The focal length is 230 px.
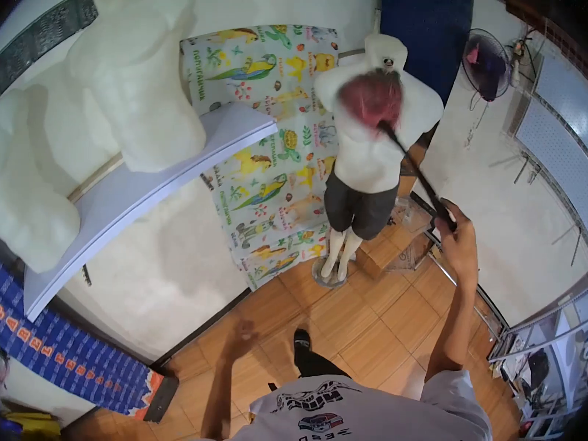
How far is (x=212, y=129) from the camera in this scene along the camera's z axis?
692mm

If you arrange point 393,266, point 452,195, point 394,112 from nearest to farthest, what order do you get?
point 394,112 → point 452,195 → point 393,266

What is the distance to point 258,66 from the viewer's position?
82.1cm

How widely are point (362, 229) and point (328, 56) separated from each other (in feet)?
3.26

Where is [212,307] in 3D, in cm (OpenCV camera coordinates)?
(-54.1, 58.3, 136.3)

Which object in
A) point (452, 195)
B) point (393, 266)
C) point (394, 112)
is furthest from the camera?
point (393, 266)

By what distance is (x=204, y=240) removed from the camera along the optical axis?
1116mm

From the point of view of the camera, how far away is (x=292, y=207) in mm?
1403

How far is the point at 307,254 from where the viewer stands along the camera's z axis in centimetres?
166.8

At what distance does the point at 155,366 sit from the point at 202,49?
1748mm

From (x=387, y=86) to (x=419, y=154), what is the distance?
1.29m

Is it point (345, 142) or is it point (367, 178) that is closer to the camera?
point (345, 142)

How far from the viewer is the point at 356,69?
1.791 feet

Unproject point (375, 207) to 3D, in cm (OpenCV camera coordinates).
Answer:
(37.0, -6.0, 97.6)

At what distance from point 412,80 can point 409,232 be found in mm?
1335

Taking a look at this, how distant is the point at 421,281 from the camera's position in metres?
1.58

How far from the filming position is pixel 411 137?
558mm

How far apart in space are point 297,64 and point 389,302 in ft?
5.43

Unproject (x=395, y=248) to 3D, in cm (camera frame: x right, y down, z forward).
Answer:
(75.5, 20.1, 154.1)

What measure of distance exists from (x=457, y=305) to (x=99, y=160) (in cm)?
110.9

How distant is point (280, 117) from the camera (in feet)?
3.45

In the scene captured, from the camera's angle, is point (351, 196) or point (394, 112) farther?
point (351, 196)
